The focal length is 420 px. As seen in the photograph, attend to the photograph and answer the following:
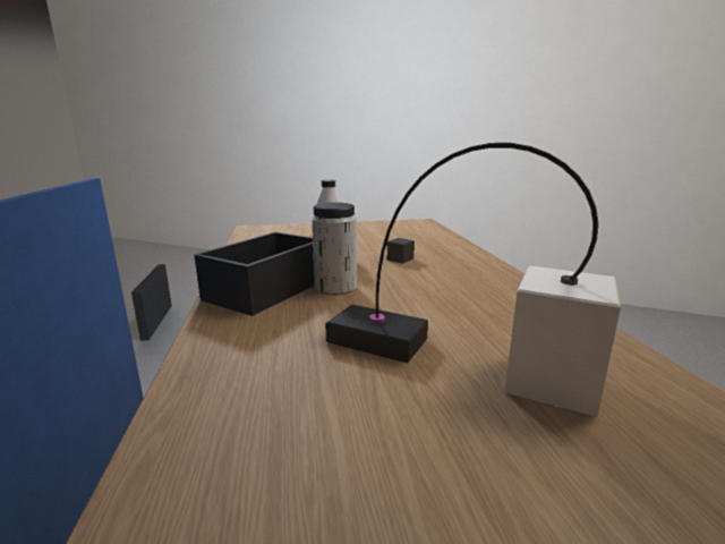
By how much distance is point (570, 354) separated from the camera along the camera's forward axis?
37.3 centimetres

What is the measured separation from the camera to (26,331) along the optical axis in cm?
74.9

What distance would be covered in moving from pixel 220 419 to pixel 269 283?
25.9 cm

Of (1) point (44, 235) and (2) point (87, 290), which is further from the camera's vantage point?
(2) point (87, 290)

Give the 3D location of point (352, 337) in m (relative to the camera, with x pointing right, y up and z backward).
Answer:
(-0.011, -0.077, -0.492)

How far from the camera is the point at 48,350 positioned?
811 millimetres

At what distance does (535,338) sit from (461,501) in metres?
0.162

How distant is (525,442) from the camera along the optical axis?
1.147ft

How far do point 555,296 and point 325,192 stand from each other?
56.2cm

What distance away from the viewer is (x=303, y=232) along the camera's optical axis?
1080 millimetres

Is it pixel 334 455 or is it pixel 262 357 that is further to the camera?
pixel 262 357

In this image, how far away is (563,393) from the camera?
38.6 centimetres

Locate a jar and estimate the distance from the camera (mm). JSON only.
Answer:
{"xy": [334, 247], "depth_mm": 635}

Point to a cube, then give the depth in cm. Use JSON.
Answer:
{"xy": [400, 251], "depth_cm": 81.9}

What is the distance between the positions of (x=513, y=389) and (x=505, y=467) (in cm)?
9.9

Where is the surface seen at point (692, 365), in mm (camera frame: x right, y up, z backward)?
(1712, -485, -2158)

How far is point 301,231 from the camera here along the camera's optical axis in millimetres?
1092

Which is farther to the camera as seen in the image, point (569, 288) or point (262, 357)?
point (262, 357)

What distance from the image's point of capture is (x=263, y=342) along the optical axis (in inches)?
20.31

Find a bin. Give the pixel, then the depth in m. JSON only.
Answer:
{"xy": [256, 278], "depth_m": 0.585}
